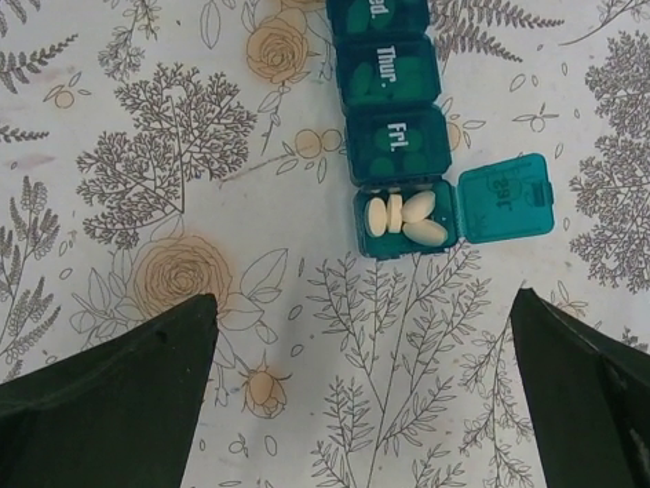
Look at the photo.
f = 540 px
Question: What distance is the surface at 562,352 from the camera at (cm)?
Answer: About 10.9 cm

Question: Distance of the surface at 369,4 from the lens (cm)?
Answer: About 21.2 cm

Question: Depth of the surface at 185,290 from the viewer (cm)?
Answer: About 22.6 cm

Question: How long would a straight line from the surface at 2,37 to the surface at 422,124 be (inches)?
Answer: About 6.9 in

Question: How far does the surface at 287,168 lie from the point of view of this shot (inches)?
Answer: About 9.1 in

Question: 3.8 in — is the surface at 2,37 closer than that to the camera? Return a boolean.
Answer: False

